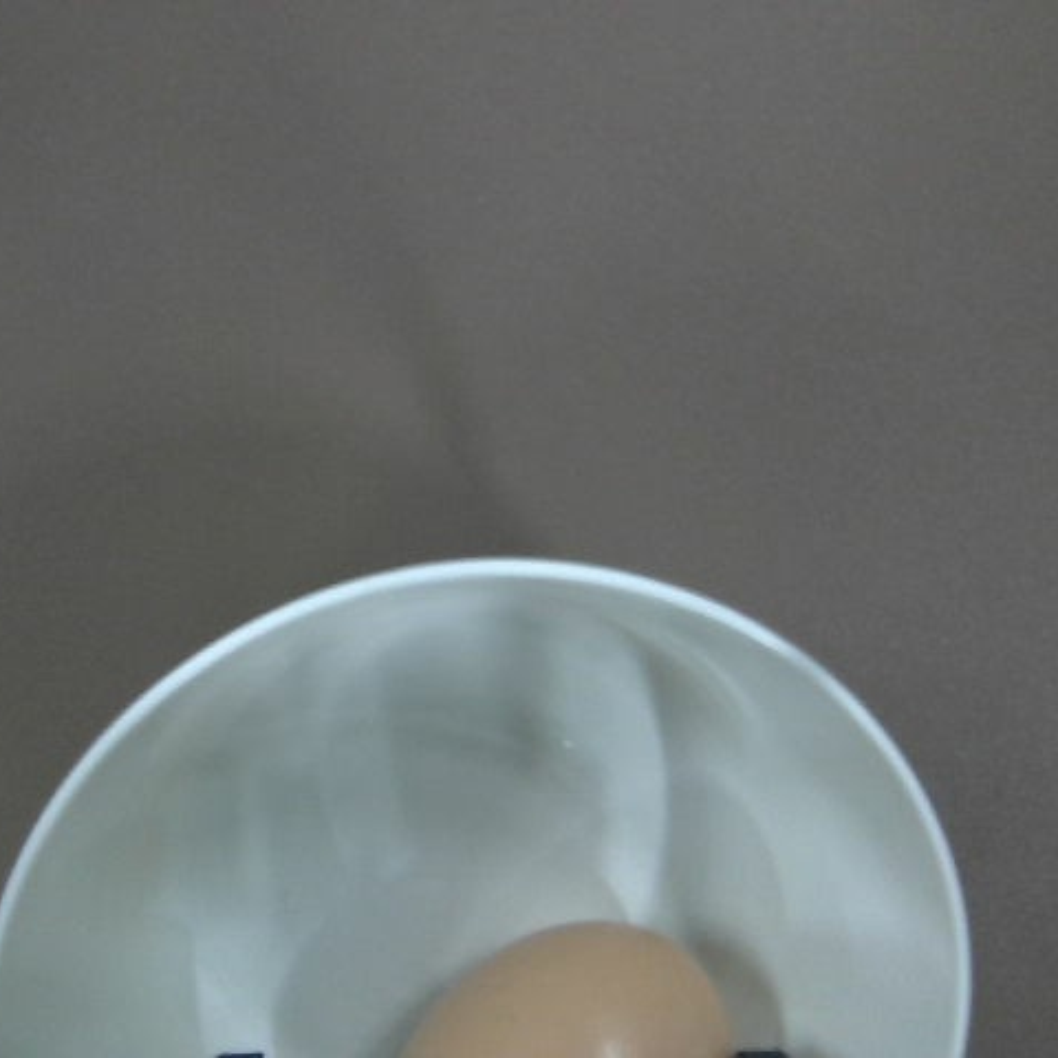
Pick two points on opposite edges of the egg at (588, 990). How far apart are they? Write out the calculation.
Real span ~ 4.1 cm
Opposite edges: (448, 990), (715, 990)
Span in pixels = 715 - 448 = 267 px
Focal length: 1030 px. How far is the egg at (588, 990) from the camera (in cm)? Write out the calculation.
Depth = focal length * real span / span in pixels = 1030 * 4.1 / 267 = 15.8 cm
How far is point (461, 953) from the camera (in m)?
0.168
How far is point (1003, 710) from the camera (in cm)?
17.1
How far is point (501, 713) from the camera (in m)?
0.163
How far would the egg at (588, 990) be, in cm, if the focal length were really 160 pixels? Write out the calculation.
Depth = focal length * real span / span in pixels = 160 * 4.1 / 267 = 2.5 cm
